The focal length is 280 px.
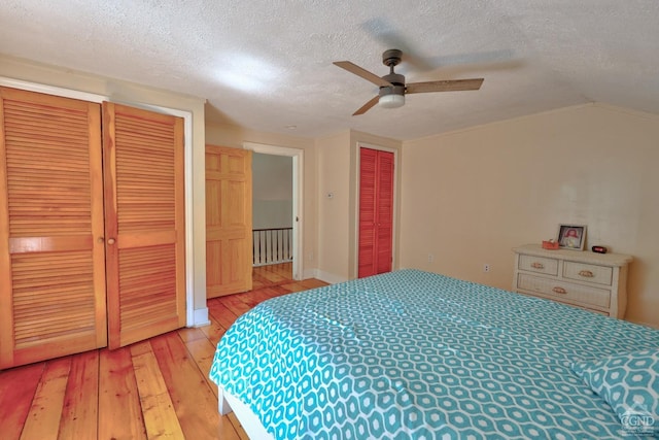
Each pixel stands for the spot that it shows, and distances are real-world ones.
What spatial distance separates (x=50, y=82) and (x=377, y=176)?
3.62 m

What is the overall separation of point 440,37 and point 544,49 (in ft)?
2.29

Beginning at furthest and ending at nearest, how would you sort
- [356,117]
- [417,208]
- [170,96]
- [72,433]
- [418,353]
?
[417,208] > [356,117] > [170,96] > [72,433] > [418,353]

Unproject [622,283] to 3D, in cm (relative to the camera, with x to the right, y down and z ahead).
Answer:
(250, 55, 241)

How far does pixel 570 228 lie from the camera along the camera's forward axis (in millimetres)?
2947

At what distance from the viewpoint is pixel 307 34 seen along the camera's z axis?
1.66m

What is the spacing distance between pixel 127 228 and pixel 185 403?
1.45 m

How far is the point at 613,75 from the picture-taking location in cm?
192

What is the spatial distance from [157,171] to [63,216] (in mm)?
726

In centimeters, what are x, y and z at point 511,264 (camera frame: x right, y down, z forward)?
(220, 54, 341)

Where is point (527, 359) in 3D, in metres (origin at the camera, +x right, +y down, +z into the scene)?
(0.73, 0.52, 1.04)

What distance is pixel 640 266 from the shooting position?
2566 mm

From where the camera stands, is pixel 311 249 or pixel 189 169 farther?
pixel 311 249

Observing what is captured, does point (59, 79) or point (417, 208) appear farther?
point (417, 208)

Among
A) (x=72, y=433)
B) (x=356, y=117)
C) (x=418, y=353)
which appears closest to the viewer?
(x=418, y=353)

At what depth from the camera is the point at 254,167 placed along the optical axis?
5.62m

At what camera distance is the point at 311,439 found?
961 millimetres

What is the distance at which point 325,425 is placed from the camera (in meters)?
0.94

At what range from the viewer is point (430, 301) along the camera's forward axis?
1.65 m

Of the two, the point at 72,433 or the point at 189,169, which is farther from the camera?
the point at 189,169

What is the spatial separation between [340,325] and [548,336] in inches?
35.6

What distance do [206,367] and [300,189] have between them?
2830mm

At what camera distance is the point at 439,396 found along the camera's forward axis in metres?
0.85
